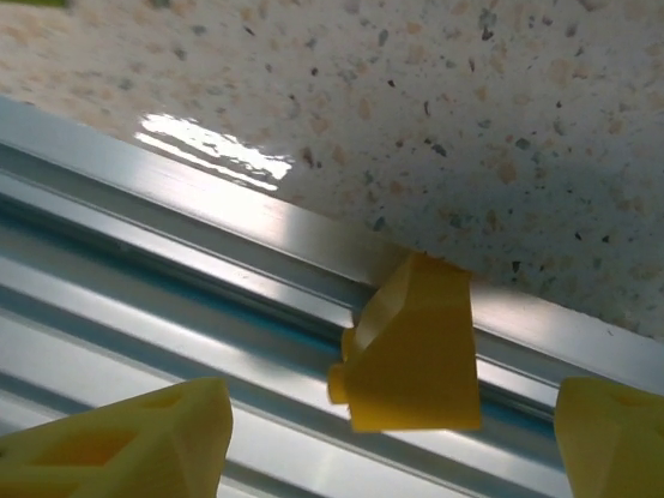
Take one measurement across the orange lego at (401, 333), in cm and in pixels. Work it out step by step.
Physical size: about 3.8 cm
Edges: (400, 264), (404, 430)
Size in the image = sqrt((404 - 400)^2 + (430 - 264)^2) = 166 px
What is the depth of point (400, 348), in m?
0.10
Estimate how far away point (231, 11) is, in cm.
9.1
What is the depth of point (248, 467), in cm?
13.5
